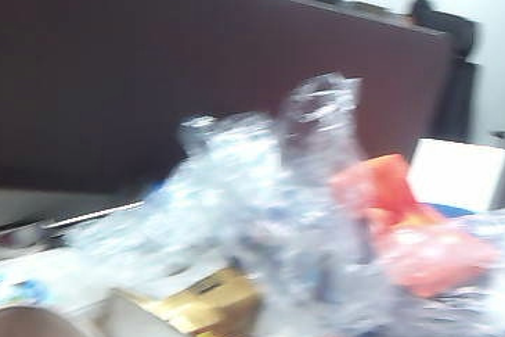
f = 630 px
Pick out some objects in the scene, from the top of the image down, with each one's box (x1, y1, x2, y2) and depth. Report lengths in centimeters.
- black office chair: [412, 6, 477, 143]; 315.8 cm
- red snack bag: [332, 154, 497, 298]; 64.0 cm

